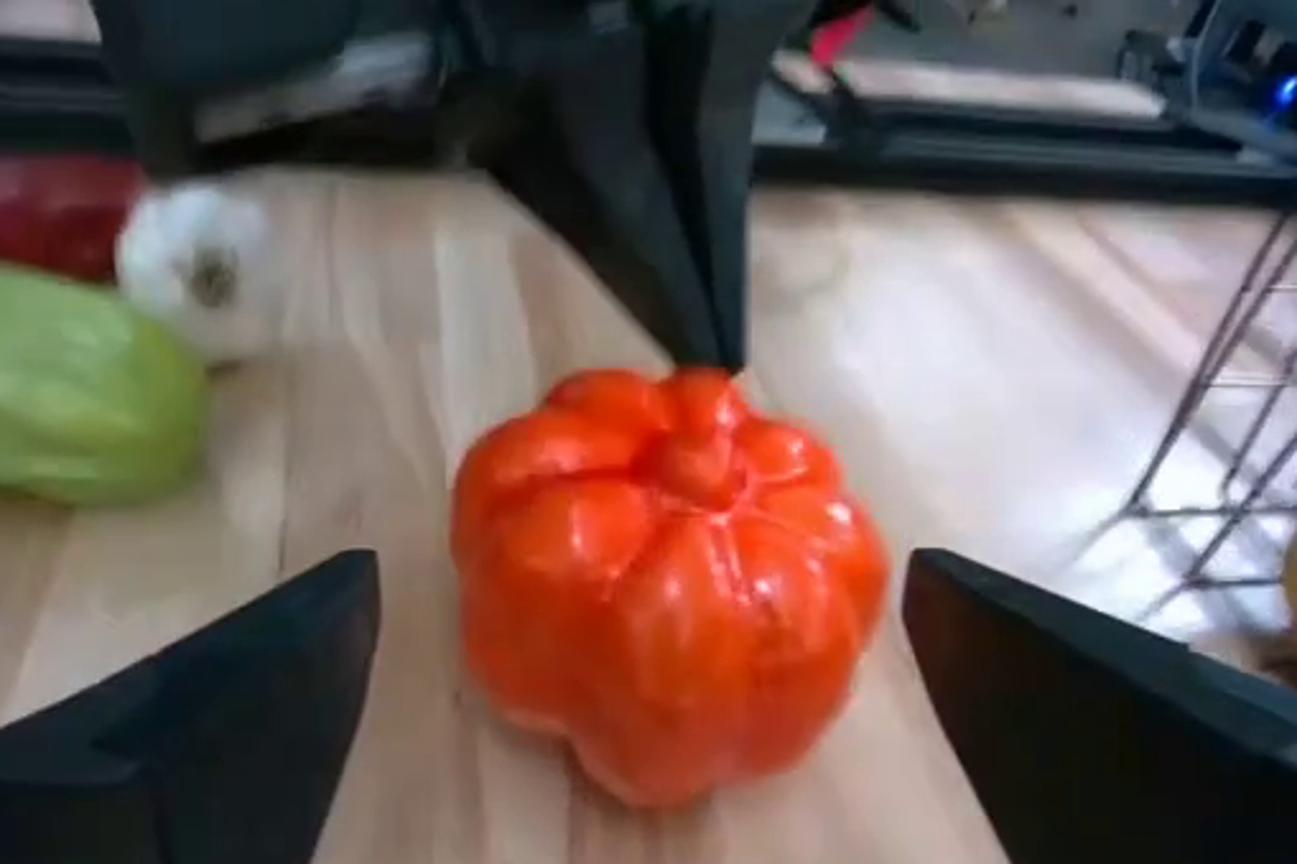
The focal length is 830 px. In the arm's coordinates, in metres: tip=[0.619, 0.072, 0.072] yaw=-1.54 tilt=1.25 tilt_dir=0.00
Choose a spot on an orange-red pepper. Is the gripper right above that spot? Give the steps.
Orange-red pepper: at (663, 574)
Spot straight below the gripper: (634, 714)
Gap right in the image: about 0.003 m
Gap up in the image: about 0.015 m
Image right, in the arm's axes = (cos(yaw), sin(yaw)) = (cos(-1.54), sin(-1.54)) = (0.031, -1.000)
Image up, in the arm's axes = (-sin(yaw), cos(yaw)) = (1.000, 0.031)
Move = gap right * image right + gap up * image up = 0.003 * (0.031, -1.000) + 0.015 * (1.000, 0.031) = (0.015, -0.003) m
Target = tip + move = (0.619, 0.072) + (0.015, -0.003) = (0.634, 0.069) m
Length of the move = sqrt(0.015^2 + (-0.003)^2) = 0.015 m
Lined up (within 0.02 m)? 0.015 < 0.02, so yes
